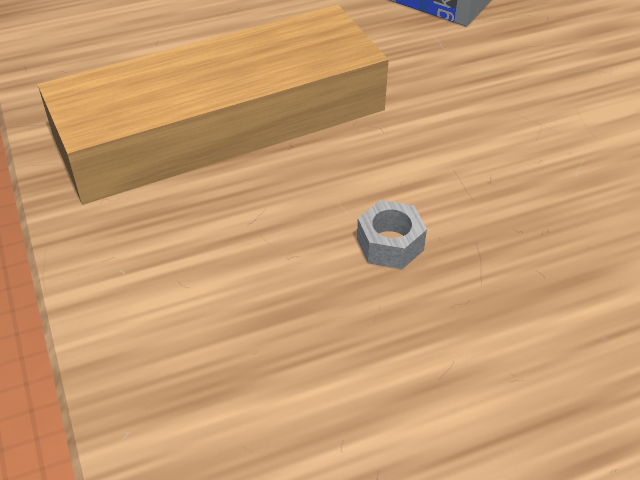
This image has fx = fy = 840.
[INFO] point 601,187 depth (from camera): 0.25 metres
[INFO] camera range to the block @ 212,100: 0.24 metres
[INFO] point 495,13/the nut @ 392,222 closer to camera: the nut @ 392,222
[INFO] viewer distance to point 220,53: 0.26 metres
[INFO] depth reading for point 342,97: 0.26 metres
